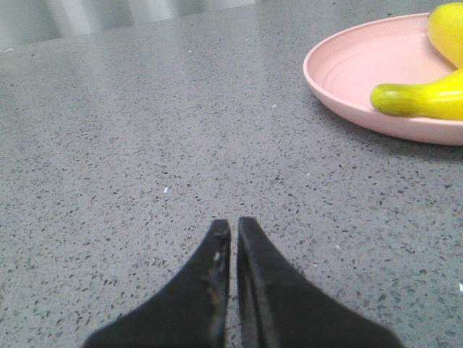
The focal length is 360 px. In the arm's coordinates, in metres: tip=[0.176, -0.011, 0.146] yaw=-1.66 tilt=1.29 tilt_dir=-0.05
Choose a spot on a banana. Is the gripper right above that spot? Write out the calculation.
Banana: at (419, 98)
Going straight down, the gripper lands at: (240, 330)
Gap right in the image ≈ 0.098 m
Gap up in the image ≈ 0.095 m
Image right, in the arm's axes = (cos(yaw), sin(yaw)) = (cos(-1.66), sin(-1.66)) = (-0.089, -0.996)
Image up, in the arm's axes = (-sin(yaw), cos(yaw)) = (0.996, -0.089)
Move = gap right × image right + gap up × image up = 0.098 × (-0.089, -0.996) + 0.095 × (0.996, -0.089) = (0.086, -0.106) m
New position = tip + move = (0.176, -0.011) + (0.086, -0.106) = (0.262, -0.117) m
Distance to move = √(0.086² + (-0.106)²) = 0.136 m
Lined up (within 0.02 m)? 0.136 ≥ 0.02, so no
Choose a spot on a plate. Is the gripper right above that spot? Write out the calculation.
Plate: at (341, 79)
Going straight down, the gripper lands at: (240, 330)
Gap right in the image ≈ 0.090 m
Gap up in the image ≈ 0.211 m
Image right, in the arm's axes = (cos(yaw), sin(yaw)) = (cos(-1.66), sin(-1.66)) = (-0.089, -0.996)
Image up, in the arm's axes = (-sin(yaw), cos(yaw)) = (0.996, -0.089)
Move = gap right × image right + gap up × image up = 0.090 × (-0.089, -0.996) + 0.211 × (0.996, -0.089) = (0.202, -0.108) m
New position = tip + move = (0.176, -0.011) + (0.202, -0.108) = (0.378, -0.119) m
Distance to move = √(0.202² + (-0.108)²) = 0.229 m
Lined up (within 0.02 m)? 0.229 ≥ 0.02, so no
